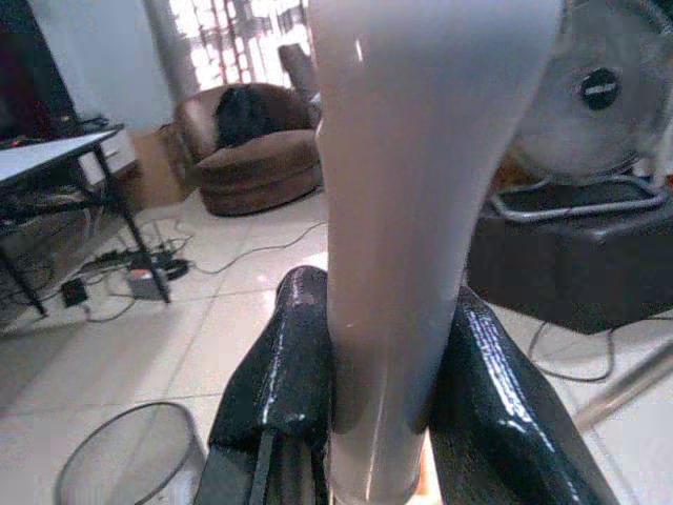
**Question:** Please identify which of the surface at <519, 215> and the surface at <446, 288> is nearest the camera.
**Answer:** the surface at <446, 288>

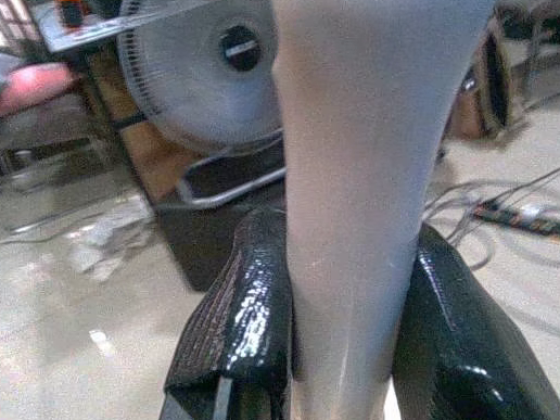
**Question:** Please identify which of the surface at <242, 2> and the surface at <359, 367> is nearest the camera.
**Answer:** the surface at <359, 367>

